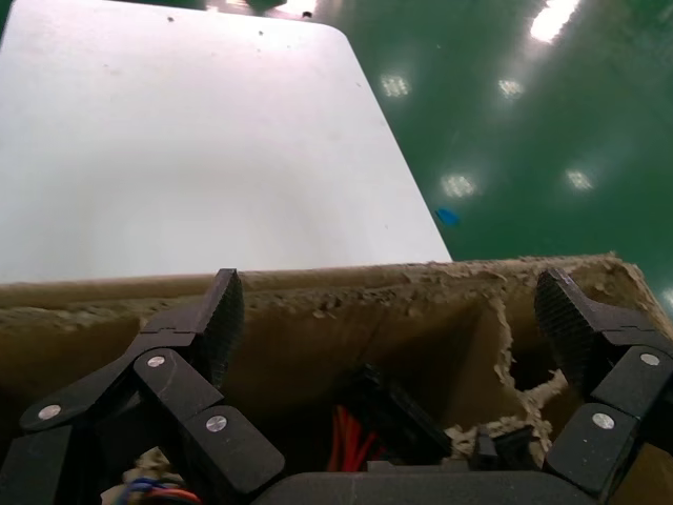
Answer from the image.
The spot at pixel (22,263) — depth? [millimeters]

460

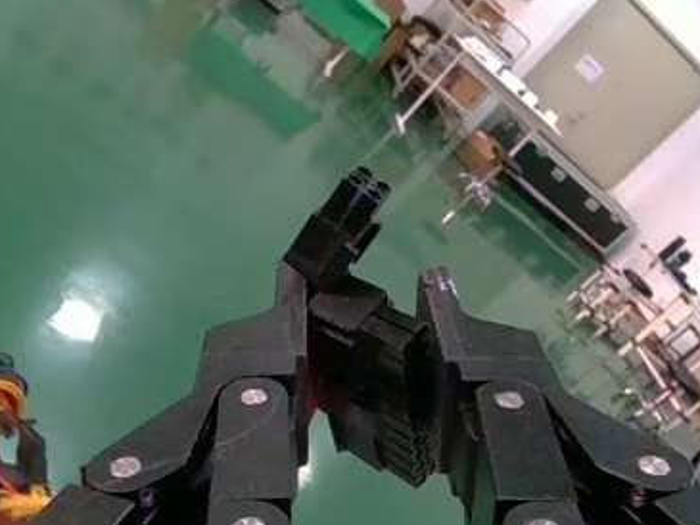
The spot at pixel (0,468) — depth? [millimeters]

326

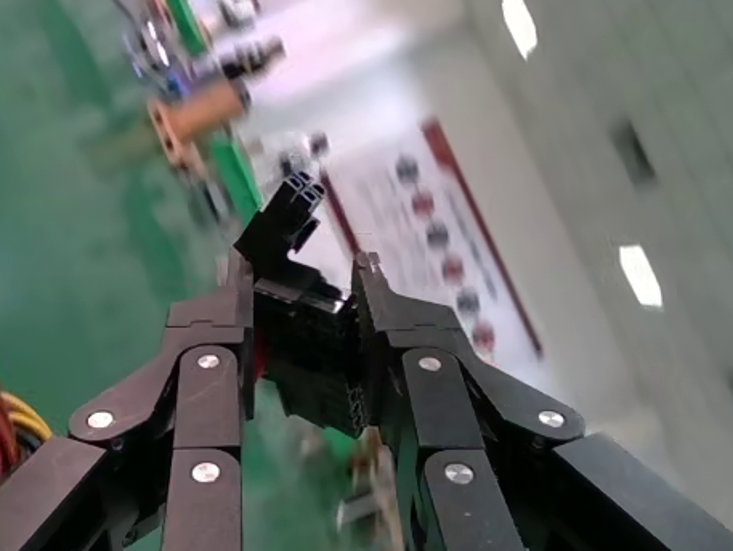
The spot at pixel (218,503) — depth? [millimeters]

81

